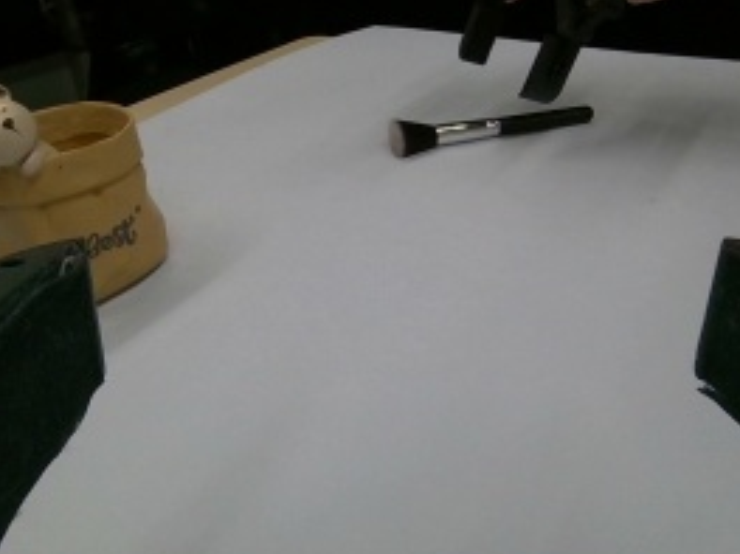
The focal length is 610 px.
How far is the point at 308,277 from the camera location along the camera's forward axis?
0.307m

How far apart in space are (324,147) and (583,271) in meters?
0.209

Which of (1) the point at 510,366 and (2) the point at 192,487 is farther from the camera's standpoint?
(1) the point at 510,366

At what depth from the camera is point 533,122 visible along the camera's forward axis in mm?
431

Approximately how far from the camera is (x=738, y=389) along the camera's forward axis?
0.088 meters

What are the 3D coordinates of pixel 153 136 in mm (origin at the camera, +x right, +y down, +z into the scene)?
(-166, -108, 461)

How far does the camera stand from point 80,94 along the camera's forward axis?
1741mm

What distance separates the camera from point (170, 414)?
0.239 meters

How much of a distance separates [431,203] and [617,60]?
1.041ft

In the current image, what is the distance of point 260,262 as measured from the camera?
1.048 ft

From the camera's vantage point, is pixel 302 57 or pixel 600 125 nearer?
pixel 600 125

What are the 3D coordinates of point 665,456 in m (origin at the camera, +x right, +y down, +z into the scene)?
(0.102, 0.062, 0.214)

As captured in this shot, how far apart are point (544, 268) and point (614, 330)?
51mm

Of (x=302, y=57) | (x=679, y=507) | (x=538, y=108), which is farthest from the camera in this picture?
(x=302, y=57)

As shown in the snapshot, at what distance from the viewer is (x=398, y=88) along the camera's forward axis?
0.521 metres

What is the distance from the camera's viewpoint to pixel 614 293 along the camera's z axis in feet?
0.937

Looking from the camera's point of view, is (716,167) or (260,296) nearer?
(260,296)

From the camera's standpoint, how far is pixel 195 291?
0.302 meters

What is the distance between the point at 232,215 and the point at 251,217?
0.013 m

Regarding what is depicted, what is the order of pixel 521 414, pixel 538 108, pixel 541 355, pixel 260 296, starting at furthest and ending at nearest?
pixel 538 108 → pixel 260 296 → pixel 541 355 → pixel 521 414

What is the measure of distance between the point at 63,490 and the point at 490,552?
14.6cm

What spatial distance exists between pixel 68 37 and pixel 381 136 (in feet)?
5.206

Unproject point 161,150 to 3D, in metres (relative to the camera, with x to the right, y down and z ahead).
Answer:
(-0.153, -0.093, 0.441)
